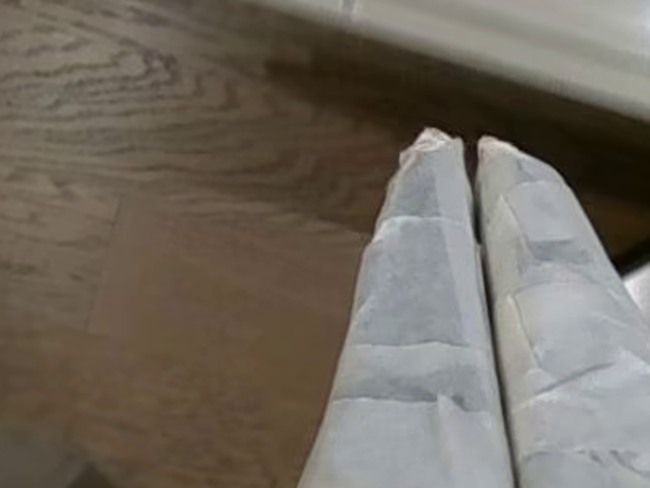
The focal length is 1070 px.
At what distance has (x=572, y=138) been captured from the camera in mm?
941

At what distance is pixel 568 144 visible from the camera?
3.068ft

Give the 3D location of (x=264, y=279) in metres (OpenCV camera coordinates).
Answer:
(-0.054, 0.032, 0.967)

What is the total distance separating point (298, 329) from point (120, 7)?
0.330 metres

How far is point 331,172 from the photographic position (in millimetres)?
957

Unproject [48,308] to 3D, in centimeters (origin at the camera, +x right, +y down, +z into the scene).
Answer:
(-25.0, 5.9, 97.8)

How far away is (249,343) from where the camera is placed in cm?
97.2

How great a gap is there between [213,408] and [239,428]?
3.0cm

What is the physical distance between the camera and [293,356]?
972 millimetres

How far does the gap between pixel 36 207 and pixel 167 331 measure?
16.3 centimetres

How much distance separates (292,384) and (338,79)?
0.279 metres

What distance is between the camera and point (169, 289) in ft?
3.189

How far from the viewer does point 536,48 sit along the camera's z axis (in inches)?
13.89

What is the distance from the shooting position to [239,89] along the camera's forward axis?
3.136ft

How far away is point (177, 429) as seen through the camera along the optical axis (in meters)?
0.982

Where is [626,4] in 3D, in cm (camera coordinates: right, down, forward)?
(15.8, -12.6, 54.9)
